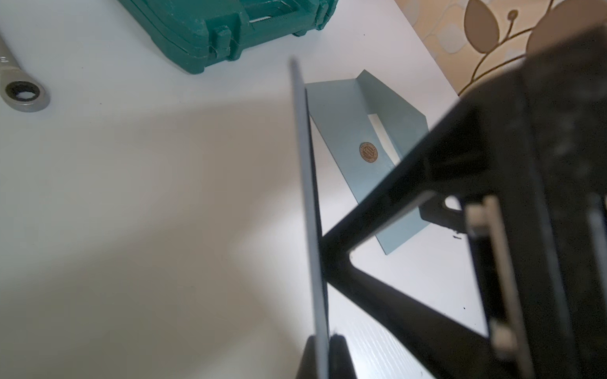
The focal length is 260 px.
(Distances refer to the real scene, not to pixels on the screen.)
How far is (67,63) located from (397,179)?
27.7 centimetres

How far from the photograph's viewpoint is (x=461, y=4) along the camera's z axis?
1.774 ft

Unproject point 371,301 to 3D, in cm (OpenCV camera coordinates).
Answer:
(2.3, 3.6, 8.6)

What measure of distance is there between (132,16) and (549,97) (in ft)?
1.104

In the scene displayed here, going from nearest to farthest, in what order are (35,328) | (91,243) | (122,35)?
1. (35,328)
2. (91,243)
3. (122,35)

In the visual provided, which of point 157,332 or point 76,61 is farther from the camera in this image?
point 76,61

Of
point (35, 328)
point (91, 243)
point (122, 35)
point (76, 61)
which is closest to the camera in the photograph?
point (35, 328)

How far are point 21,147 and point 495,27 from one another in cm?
70.8

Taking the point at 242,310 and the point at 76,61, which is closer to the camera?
the point at 242,310

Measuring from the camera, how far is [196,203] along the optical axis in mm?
222

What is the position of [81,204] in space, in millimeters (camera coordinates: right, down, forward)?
(-149, 10, 193)

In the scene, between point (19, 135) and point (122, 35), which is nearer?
point (19, 135)

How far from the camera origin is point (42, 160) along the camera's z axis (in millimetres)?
195

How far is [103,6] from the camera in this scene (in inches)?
10.42

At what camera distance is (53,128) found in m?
0.206

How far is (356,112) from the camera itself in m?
0.353

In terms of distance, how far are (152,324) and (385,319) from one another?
0.164 meters

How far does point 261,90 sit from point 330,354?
0.895 feet

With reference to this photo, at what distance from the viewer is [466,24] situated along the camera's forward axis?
54.4 centimetres

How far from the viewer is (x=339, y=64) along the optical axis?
1.262 ft

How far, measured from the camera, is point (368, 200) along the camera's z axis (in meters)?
0.087

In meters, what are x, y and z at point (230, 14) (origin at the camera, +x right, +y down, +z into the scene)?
(-0.065, -0.148, 0.252)

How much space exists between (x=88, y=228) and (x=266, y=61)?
0.236 meters
